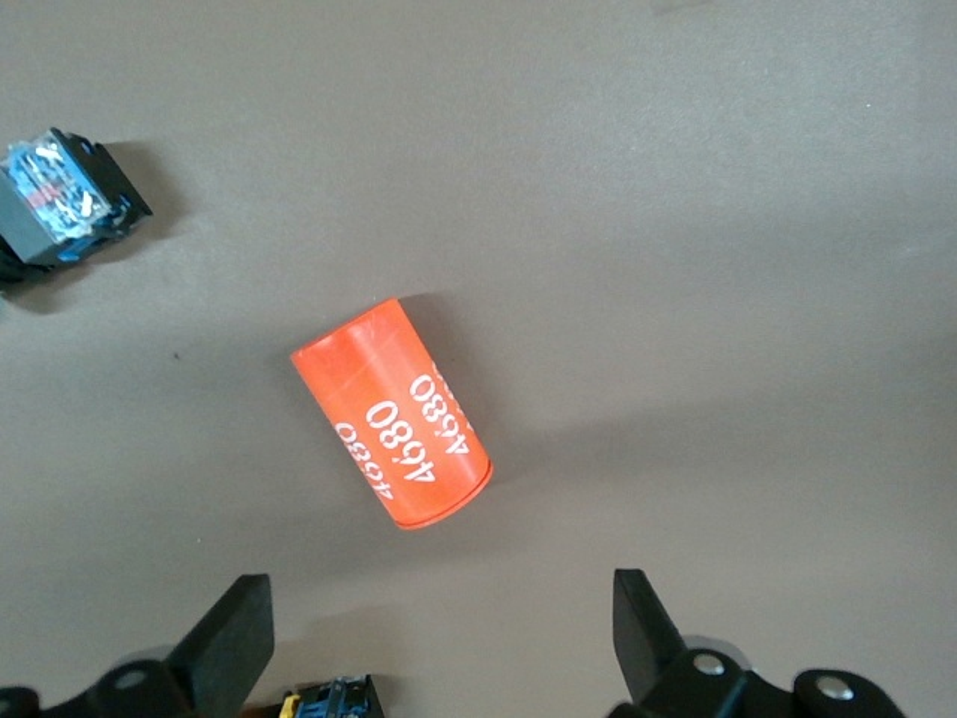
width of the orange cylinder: 4.5 cm
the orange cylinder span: 8.1 cm
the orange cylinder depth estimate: 21.2 cm
